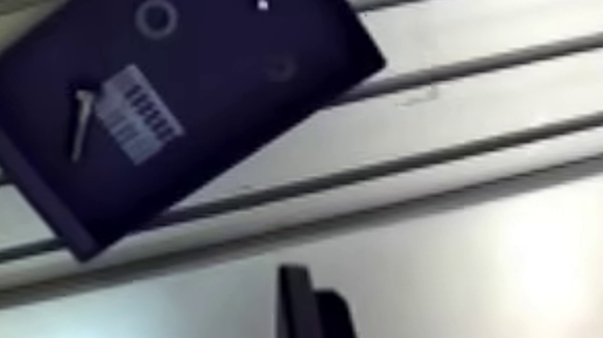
* **the white label @ (137, 119) physical width:** 50 millimeters.
